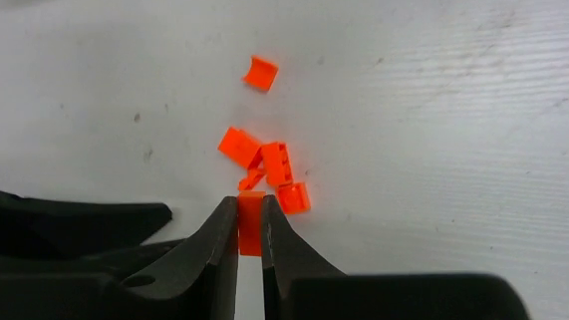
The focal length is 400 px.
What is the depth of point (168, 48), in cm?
26.0
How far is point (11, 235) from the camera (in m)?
0.181
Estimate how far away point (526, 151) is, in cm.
18.7
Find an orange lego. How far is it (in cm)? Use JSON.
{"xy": [261, 75], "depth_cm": 23.2}
